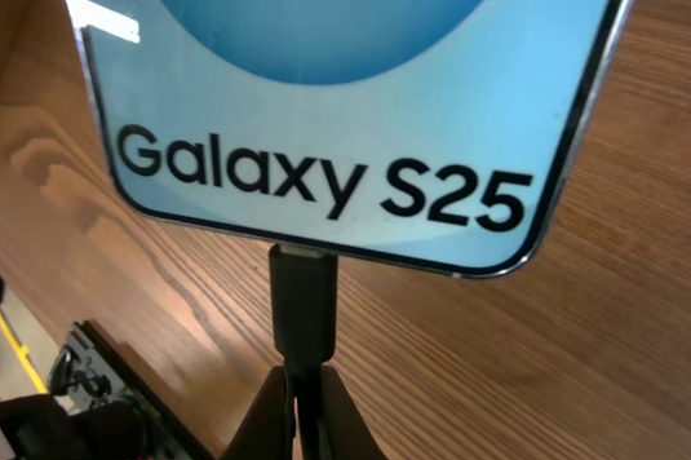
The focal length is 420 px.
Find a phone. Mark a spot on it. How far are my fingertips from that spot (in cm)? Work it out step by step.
Where the fingertips would meet: pixel (303, 385), depth ≈ 9.5 cm
Phone: pixel (355, 128), depth ≈ 5.8 cm
Ahead = object depth − fingertip depth = 5.8 − 9.5 = -3.7 cm
Right of the fingertips ≈ 0.7 cm
Down from the fingertips ≈ -4.9 cm
Distance = √(ahead² + right² + down²) = √((-3.7)² + 0.7² + (-4.9)²) = 6.2 cm
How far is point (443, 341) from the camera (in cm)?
33.3
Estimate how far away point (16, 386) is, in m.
1.737
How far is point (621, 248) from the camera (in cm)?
28.8
